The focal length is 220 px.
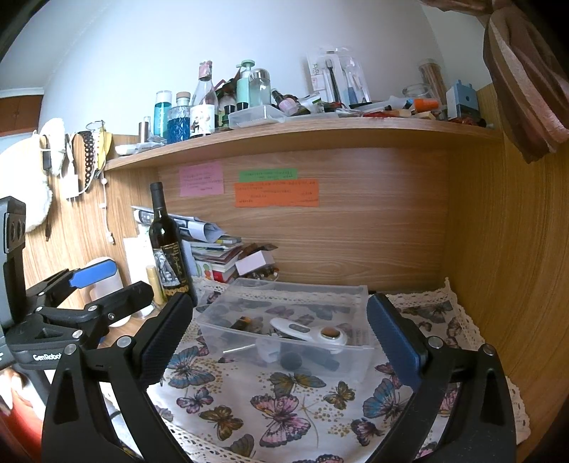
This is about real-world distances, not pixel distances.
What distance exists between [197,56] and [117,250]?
59.0 centimetres

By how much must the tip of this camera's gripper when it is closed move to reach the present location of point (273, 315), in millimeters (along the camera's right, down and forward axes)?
(-14, 122, 293)

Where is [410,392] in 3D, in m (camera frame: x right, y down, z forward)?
(0.177, 0.211, 0.199)

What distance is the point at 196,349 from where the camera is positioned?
322 mm

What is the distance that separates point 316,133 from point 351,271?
1.134 feet

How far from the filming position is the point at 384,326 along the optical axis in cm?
8.3

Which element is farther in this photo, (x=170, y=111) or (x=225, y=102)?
(x=225, y=102)

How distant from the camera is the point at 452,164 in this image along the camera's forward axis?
34.5cm

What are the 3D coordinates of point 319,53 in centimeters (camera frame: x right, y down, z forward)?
(8.7, -39.5, 34.7)

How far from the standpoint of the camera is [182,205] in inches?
22.95

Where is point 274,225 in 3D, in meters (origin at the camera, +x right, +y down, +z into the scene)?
(-0.013, -0.024, 0.527)

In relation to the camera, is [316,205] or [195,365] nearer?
[195,365]

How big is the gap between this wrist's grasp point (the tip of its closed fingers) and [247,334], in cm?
17.6

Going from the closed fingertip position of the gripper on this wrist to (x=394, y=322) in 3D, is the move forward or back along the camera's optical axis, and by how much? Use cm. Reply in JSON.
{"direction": "back", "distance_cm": 5.2}

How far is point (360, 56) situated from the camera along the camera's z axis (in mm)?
366

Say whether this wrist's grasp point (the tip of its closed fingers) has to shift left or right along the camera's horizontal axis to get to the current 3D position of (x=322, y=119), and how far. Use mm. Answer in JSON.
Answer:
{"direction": "right", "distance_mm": 52}

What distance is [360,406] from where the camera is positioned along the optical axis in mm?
203

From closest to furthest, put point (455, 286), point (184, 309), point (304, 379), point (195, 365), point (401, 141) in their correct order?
1. point (184, 309)
2. point (304, 379)
3. point (195, 365)
4. point (401, 141)
5. point (455, 286)

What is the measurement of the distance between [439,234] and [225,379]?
1.715ft

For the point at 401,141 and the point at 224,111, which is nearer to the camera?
the point at 401,141

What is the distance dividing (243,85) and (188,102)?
4.80 inches

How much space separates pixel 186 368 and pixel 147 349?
292 mm

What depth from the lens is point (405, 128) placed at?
21.4 cm

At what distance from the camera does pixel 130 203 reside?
1.572ft

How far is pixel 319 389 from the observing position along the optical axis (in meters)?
0.24

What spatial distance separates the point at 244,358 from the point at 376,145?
458 millimetres

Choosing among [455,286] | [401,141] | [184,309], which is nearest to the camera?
[184,309]
